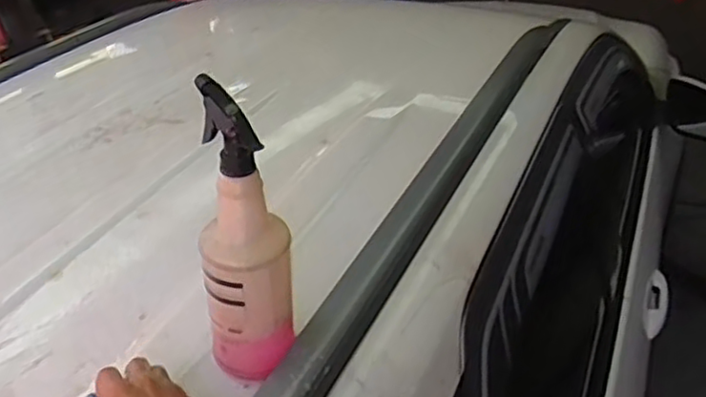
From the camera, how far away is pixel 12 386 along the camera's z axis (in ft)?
2.239

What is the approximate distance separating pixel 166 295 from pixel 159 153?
1.260 ft

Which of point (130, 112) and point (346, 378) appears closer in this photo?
point (346, 378)

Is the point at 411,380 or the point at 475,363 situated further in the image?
the point at 475,363

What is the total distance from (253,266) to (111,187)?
1.726 feet

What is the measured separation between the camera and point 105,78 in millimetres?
1431

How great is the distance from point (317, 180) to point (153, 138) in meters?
0.332

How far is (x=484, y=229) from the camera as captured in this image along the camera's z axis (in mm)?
894

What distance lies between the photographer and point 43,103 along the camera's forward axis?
1299mm

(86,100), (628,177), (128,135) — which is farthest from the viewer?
(628,177)

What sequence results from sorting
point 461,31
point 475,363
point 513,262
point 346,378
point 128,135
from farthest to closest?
point 461,31 → point 128,135 → point 513,262 → point 475,363 → point 346,378

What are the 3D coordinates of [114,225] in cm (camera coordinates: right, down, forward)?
(-31.7, 3.6, 88.3)

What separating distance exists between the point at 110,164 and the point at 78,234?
199mm

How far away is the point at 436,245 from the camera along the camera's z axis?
84.8 cm

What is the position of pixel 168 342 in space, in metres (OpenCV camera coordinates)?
(-0.200, 0.156, 0.722)

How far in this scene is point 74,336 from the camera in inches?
29.20

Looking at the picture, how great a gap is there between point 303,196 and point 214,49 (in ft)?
2.618

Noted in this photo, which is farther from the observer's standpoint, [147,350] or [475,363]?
[475,363]

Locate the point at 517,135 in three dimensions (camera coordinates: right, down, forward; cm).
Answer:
(31.8, -12.3, 129.1)

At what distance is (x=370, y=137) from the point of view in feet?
3.581

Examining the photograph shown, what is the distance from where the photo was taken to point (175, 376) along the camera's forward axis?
687 millimetres

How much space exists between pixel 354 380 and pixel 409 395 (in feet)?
0.204

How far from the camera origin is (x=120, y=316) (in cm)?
76.2
